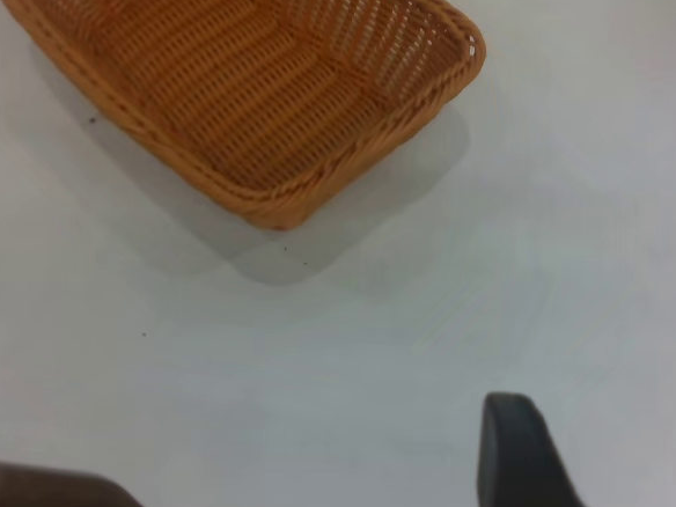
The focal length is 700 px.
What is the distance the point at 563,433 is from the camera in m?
0.413

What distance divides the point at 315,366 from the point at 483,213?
15.7 cm

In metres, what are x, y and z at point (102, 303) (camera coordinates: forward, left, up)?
(0.437, 0.146, -0.031)

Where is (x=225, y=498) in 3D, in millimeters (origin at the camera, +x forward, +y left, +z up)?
(388, 62, -135)

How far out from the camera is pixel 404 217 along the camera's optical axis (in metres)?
0.475

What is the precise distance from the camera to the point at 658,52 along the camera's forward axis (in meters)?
0.550

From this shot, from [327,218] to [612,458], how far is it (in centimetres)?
22.8

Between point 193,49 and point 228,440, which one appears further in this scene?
point 193,49

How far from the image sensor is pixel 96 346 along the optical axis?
0.424 meters

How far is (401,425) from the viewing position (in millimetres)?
411

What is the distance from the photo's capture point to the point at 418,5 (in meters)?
0.463

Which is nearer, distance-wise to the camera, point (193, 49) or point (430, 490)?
point (430, 490)

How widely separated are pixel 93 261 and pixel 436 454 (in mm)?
244

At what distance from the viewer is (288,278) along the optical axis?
0.450m

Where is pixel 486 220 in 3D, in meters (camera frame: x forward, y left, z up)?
(0.477, -0.100, 0.022)

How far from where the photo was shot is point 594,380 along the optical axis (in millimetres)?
429

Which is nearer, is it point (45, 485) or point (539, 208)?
point (45, 485)

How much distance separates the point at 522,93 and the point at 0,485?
0.429 meters

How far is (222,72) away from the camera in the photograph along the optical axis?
20.10 inches

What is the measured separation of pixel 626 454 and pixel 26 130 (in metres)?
0.439

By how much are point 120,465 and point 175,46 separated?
0.976 ft
